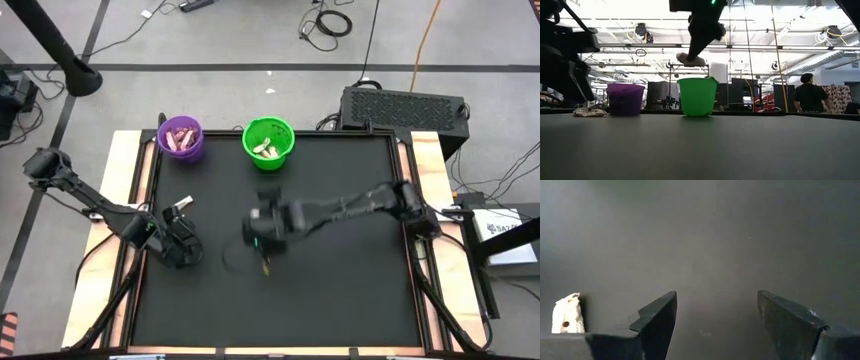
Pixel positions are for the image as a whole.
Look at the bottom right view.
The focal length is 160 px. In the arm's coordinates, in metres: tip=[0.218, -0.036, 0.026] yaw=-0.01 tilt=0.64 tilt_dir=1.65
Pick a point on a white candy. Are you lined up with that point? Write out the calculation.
White candy: pixel (567, 320)
Where the gripper would land, going straight down: (715, 304)
Gap right in the picture ~ -0.131 m
Gap up in the picture ~ -0.013 m
Picture right, in the arm's axes = (cos(yaw), sin(yaw)) = (cos(-0.01), sin(-0.01)) = (1.000, -0.010)
Picture up, in the arm's axes = (-sin(yaw), cos(yaw)) = (0.010, 1.000)
Move = gap right * picture right + gap up * picture up = -0.131 * (1.000, -0.010) + (-0.013) * (0.010, 1.000) = (-0.131, -0.012) m
Goal = tip + move = (0.218, -0.036) + (-0.131, -0.012) = (0.087, -0.048) m
Length of the move = sqrt((-0.131)**2 + (-0.012)**2) = 0.132 m
Lined up (within 0.02 m)? 0.132 >= 0.02, so no
